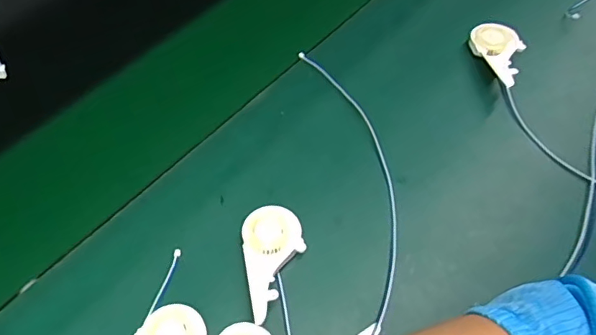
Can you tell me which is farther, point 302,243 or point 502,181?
point 502,181

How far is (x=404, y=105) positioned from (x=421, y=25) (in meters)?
0.099

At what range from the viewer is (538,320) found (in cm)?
28.7

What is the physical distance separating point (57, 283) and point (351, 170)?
252mm

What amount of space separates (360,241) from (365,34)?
0.246 meters

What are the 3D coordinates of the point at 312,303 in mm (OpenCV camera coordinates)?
(10, 99, 360)

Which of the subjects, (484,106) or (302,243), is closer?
(302,243)

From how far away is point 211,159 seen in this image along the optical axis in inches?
16.56

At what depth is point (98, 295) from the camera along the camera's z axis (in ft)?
1.178

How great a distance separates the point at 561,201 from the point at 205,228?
0.289m

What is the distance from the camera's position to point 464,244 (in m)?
0.396

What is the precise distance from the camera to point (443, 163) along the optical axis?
1.427ft

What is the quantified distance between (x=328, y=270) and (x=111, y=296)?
165 mm

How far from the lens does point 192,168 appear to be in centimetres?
41.5

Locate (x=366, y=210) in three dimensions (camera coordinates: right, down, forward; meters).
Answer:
(0.055, 0.036, 0.408)

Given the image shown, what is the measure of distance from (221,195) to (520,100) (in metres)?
0.291

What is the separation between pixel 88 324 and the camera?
350 mm

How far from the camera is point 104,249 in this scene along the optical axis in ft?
1.235

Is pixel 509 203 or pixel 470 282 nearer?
pixel 470 282

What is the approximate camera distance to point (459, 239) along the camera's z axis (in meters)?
0.398

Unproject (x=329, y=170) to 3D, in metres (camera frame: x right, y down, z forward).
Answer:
(0.026, 0.003, 0.423)

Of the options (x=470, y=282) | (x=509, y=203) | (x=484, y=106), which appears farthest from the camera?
(x=484, y=106)

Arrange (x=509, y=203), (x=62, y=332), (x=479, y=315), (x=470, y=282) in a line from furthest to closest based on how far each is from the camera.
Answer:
(x=509, y=203) → (x=470, y=282) → (x=62, y=332) → (x=479, y=315)
